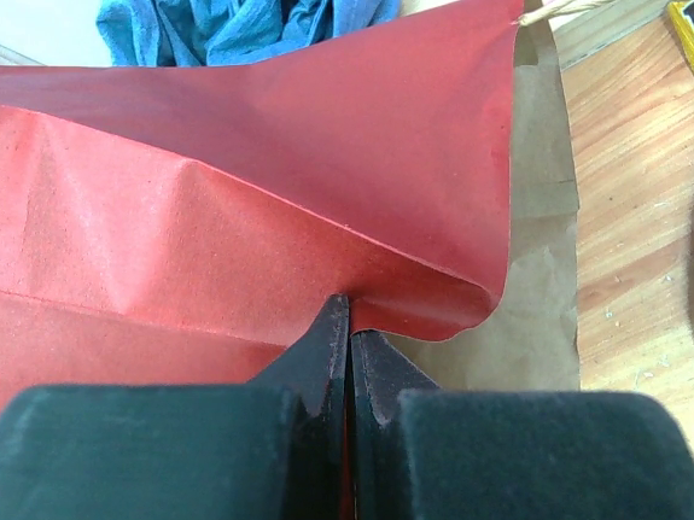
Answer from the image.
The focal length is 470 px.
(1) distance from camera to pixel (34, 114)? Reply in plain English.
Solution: About 13.9 cm.
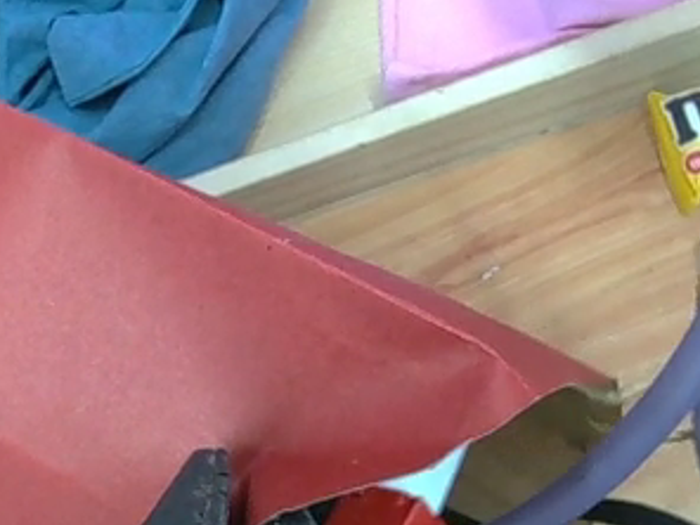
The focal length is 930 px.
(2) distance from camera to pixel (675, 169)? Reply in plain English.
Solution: About 47.3 cm.
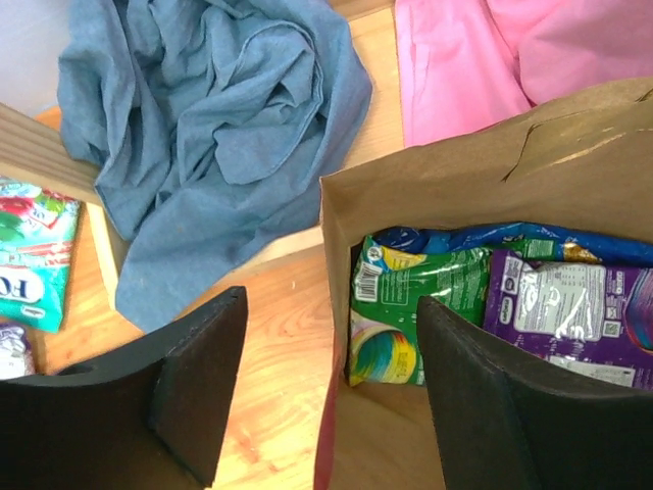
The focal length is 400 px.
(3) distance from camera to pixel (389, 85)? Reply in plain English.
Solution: About 39.9 cm.
